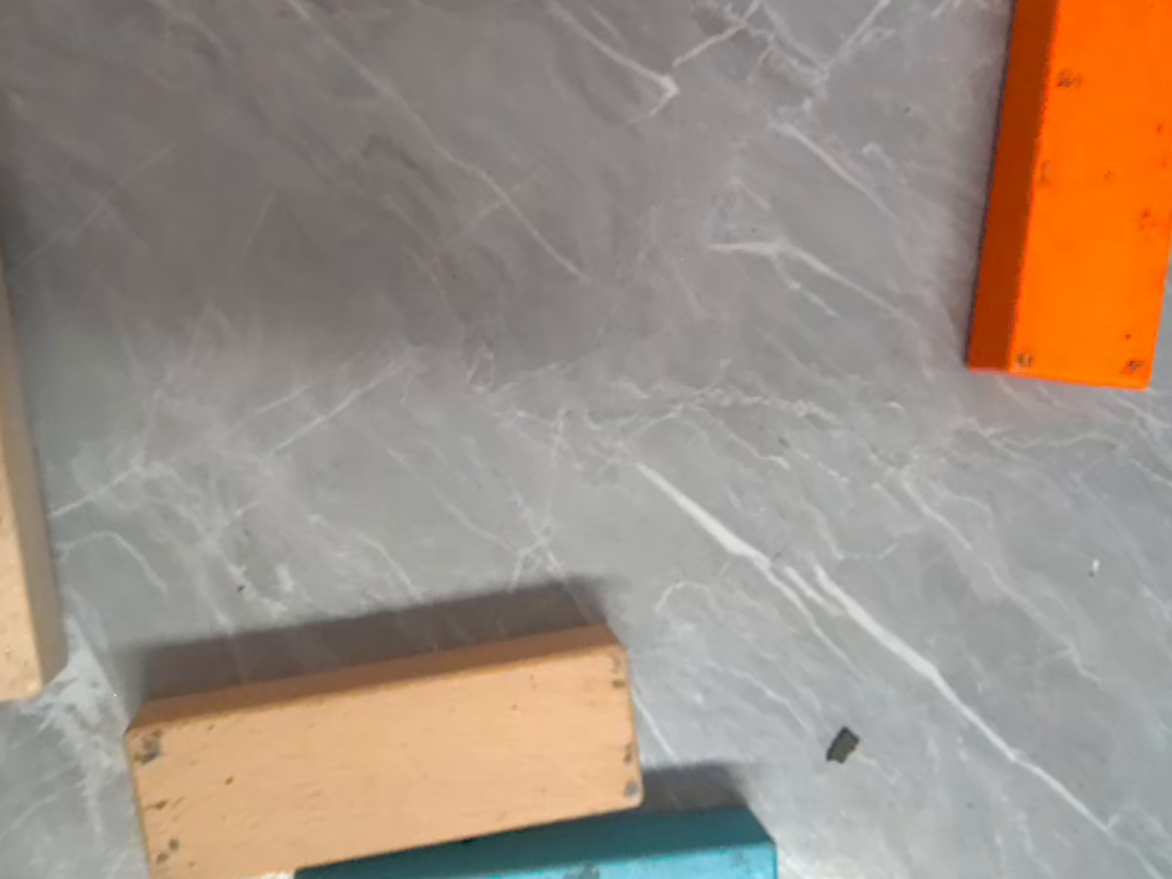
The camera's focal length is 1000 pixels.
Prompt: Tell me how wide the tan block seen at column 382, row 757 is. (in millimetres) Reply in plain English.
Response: Around 32 mm across.

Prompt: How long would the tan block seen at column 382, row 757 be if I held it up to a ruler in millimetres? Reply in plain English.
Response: Looks like 88 mm.

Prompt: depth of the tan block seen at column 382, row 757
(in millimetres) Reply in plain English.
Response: I'd say 178 mm.

